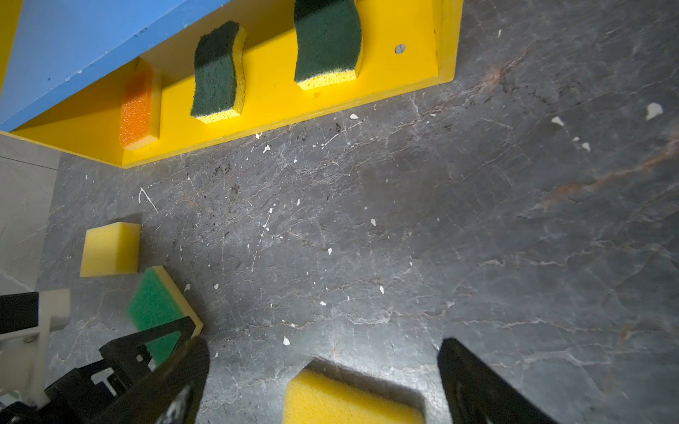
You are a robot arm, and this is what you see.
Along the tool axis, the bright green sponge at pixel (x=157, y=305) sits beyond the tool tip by 0.161 m.
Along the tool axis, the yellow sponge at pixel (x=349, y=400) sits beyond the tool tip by 0.044 m.
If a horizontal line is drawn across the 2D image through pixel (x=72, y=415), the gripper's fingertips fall above it.
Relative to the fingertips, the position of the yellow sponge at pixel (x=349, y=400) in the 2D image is lower.
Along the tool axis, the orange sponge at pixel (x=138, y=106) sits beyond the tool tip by 0.338 m.
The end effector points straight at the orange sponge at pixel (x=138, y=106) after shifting 0.282 m to the left and 0.059 m up.
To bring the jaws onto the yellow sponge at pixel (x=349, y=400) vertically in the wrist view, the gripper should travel 0.123 m down.
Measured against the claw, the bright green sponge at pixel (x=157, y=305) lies left.
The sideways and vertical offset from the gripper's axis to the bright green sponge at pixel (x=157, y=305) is 0.209 m to the left and 0.148 m down.
